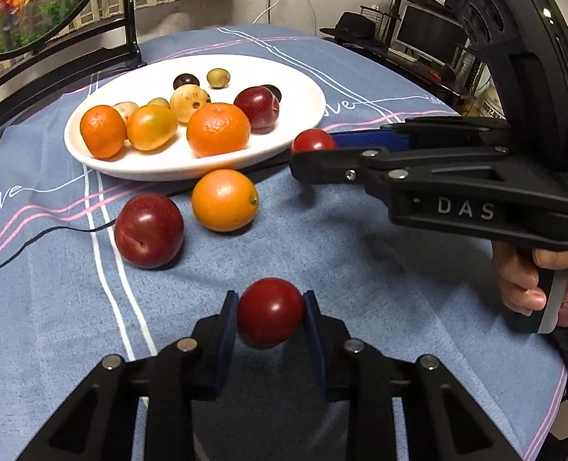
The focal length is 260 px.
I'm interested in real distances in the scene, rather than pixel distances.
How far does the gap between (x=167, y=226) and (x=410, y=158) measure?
0.117m

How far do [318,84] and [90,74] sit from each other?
1.234 feet

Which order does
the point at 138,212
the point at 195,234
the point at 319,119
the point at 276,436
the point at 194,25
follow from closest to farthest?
the point at 276,436 → the point at 138,212 → the point at 195,234 → the point at 319,119 → the point at 194,25

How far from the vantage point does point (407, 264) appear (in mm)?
155

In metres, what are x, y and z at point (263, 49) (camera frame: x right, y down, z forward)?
(-0.031, -0.318, 0.363)

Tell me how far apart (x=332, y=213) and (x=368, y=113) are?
6.50 inches

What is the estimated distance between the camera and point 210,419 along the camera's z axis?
0.090 meters

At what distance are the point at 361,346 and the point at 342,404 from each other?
53mm

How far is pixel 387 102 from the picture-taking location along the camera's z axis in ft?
0.948

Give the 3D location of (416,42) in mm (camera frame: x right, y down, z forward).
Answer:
(764, -1053, 996)

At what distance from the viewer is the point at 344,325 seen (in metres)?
0.092

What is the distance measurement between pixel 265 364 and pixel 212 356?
48 mm

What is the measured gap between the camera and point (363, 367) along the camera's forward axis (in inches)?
2.58

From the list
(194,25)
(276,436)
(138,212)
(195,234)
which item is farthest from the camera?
(194,25)

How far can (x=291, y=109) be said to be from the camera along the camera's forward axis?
0.241m

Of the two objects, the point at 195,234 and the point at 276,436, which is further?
the point at 195,234

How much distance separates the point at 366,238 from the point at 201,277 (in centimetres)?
10.6

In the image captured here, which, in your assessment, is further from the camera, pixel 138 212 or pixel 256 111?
pixel 256 111

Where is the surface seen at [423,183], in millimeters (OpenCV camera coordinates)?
(43, -14, 68)

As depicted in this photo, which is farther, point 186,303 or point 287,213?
point 287,213

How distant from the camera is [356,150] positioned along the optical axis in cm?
11.1

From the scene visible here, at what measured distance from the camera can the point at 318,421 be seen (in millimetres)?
95

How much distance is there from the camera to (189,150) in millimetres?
187
